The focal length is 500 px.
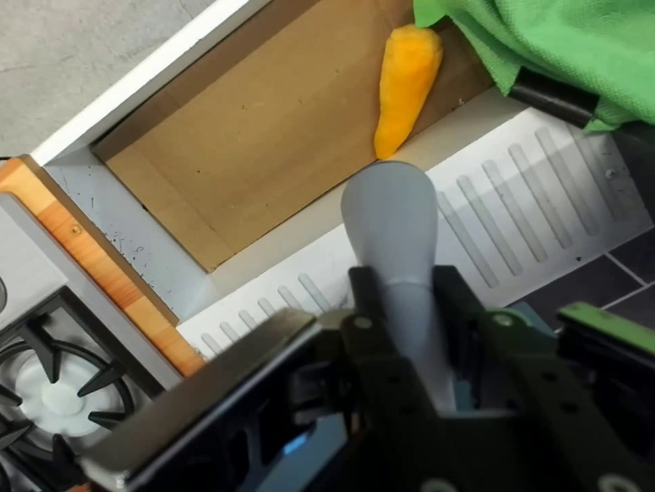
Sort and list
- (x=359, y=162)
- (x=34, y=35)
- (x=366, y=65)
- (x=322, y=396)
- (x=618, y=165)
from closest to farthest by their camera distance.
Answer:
(x=322, y=396) → (x=618, y=165) → (x=366, y=65) → (x=359, y=162) → (x=34, y=35)

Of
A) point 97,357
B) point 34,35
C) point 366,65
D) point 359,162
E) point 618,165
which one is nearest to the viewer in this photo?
point 618,165

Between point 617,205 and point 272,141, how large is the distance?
10.20 inches

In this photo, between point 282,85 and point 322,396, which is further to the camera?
point 282,85

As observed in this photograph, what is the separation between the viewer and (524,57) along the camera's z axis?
30.2 centimetres

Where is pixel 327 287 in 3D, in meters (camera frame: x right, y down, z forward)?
(0.000, 0.030, 0.359)

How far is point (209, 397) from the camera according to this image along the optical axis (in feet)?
0.318

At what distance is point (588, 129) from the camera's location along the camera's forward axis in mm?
303

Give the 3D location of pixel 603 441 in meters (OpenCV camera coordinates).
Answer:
(0.043, 0.031, 0.079)

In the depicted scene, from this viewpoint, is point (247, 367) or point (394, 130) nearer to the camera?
point (247, 367)

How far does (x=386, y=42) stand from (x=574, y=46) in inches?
5.76

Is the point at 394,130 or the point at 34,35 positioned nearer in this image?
the point at 394,130

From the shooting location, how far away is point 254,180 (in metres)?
0.430

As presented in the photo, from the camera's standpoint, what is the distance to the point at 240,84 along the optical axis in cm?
39.4

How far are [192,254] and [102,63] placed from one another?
0.582 meters

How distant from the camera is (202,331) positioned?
1.238 ft

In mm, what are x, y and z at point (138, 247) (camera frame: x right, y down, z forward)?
(-150, 1, 395)

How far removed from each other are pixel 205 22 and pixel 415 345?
0.834ft

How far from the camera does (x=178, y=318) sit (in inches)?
15.25

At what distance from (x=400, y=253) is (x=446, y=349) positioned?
0.111ft

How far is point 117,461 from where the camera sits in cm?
8.1

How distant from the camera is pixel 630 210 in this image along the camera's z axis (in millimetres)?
335
